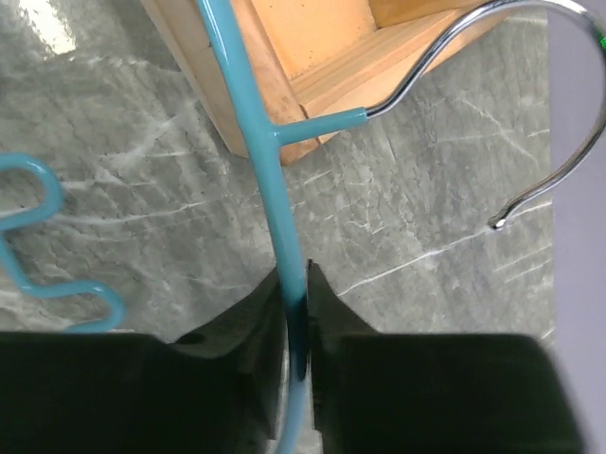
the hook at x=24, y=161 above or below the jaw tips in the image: above
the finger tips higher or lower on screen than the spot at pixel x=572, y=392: higher
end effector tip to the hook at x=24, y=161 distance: 4.2 inches
